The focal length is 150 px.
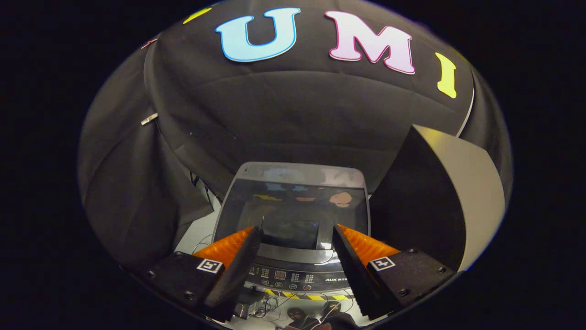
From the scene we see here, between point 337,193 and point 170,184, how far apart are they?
1010mm

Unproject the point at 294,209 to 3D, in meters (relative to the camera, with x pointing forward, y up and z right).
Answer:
(0.342, -0.102, -0.005)

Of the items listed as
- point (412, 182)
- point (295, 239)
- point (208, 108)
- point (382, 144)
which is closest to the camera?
point (412, 182)

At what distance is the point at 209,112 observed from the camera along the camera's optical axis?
0.558 m

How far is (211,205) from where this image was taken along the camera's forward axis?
99.5cm

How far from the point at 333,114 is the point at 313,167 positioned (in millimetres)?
312

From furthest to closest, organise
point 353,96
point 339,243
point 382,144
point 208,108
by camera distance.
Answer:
point 382,144, point 208,108, point 353,96, point 339,243

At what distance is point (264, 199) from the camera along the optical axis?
1.162 feet

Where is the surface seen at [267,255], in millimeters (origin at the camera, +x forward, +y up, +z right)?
(274, -209, -63)

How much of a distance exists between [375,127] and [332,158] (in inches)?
10.61

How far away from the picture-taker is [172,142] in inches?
24.63

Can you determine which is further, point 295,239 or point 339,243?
point 295,239

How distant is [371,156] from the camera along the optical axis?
0.682 m

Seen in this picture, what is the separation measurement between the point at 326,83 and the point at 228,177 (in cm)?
79.5

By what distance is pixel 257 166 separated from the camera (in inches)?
15.26

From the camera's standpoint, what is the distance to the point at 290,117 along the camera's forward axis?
1.880ft

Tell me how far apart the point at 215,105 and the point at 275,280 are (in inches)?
29.04

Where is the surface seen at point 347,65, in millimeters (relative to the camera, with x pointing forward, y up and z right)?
(377, 429, 178)

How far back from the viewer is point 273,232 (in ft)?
1.038

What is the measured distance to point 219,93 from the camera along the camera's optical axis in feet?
1.603

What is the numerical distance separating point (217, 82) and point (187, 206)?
98.3 cm

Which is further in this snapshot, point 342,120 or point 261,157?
point 261,157

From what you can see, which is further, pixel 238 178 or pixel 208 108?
pixel 208 108
